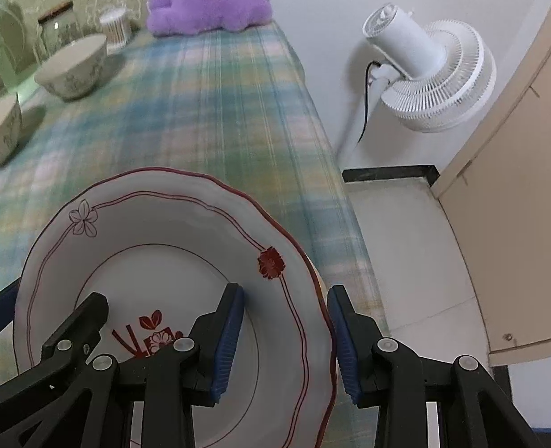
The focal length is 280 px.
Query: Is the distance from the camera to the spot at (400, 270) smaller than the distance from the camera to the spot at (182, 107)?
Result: No.
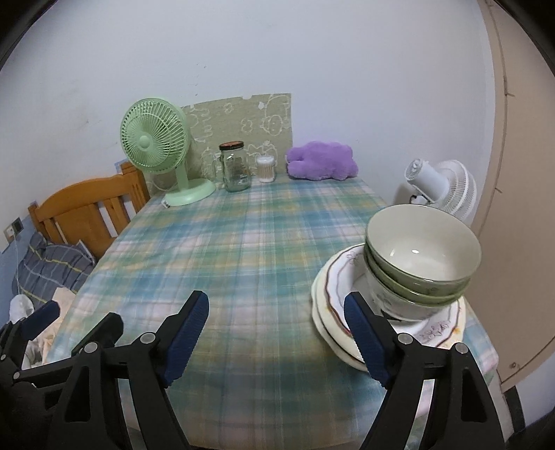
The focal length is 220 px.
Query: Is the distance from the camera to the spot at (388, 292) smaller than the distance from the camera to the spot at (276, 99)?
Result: Yes.
